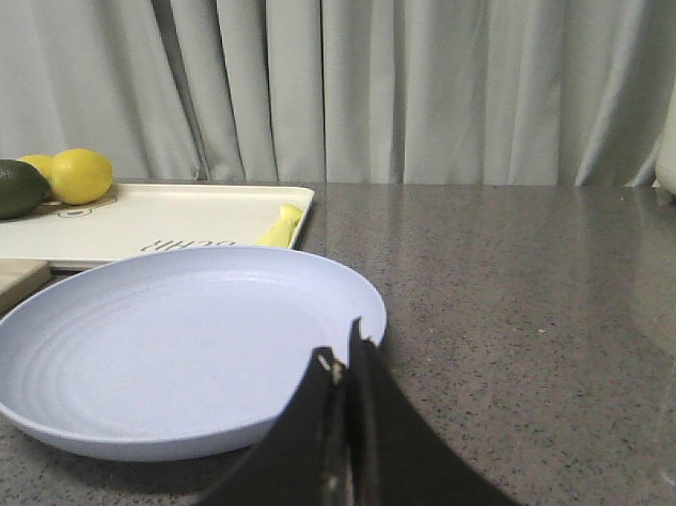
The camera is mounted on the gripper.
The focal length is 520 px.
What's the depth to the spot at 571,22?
approximately 25.8 inches
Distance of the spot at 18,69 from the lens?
approximately 29.1 inches
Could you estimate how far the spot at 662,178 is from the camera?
approximately 25.2 inches
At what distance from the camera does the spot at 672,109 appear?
approximately 24.4 inches
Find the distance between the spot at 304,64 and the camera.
approximately 27.7 inches
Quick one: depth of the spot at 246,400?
approximately 11.1 inches
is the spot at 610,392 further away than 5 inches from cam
yep
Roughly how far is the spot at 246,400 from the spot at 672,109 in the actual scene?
approximately 23.9 inches
